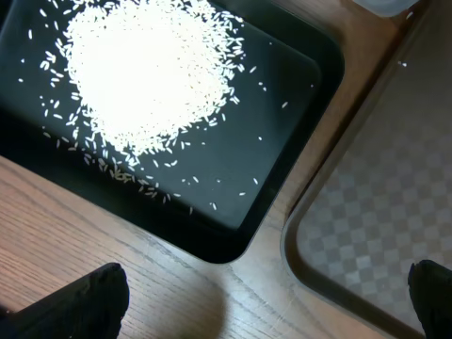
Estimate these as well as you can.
Q: Horizontally speaking, would a leftward step take the gripper toward the black tray at pixel (294,53)? (yes/no)
A: No.
Q: Does moving the gripper forward 30cm result in the fingertips passing the black tray at pixel (294,53)? (yes/no)
A: Yes.
